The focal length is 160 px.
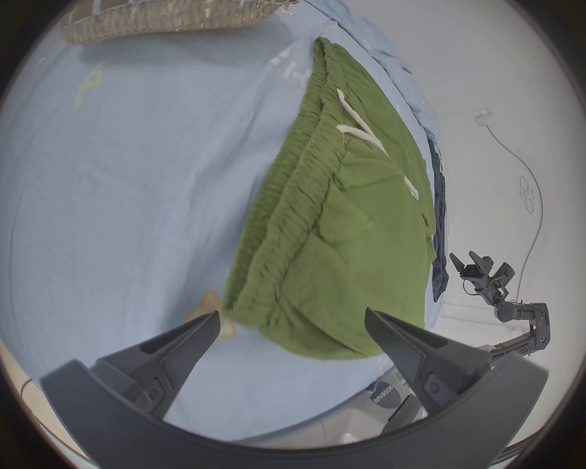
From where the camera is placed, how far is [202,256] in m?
0.087

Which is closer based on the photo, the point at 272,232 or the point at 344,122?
the point at 272,232

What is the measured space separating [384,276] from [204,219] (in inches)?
6.99

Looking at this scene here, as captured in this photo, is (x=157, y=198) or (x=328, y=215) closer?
(x=157, y=198)

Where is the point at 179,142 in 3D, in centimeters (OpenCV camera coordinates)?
(-7.1, -5.8, 7.8)

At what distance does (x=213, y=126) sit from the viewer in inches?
3.47

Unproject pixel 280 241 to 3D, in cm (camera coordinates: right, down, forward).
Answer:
(-0.7, 0.4, 9.7)

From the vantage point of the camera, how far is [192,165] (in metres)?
0.083

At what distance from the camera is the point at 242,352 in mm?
96

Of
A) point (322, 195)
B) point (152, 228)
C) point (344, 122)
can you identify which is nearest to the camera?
point (152, 228)

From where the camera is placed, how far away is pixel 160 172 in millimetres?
73

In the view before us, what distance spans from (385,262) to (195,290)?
0.577 ft

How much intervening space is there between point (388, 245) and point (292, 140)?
145 millimetres

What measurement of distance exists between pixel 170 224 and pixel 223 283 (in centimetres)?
4.8

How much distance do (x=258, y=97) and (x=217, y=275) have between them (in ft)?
0.468

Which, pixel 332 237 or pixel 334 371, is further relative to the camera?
pixel 334 371

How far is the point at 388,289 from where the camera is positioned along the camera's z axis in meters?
0.163

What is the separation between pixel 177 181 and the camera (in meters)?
0.079

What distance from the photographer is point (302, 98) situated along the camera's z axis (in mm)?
131

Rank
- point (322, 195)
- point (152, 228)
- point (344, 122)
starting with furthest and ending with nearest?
point (344, 122)
point (322, 195)
point (152, 228)

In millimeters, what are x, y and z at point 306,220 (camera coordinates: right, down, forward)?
(9, -9, 102)

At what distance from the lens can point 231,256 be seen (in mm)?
97

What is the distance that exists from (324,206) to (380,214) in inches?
2.94
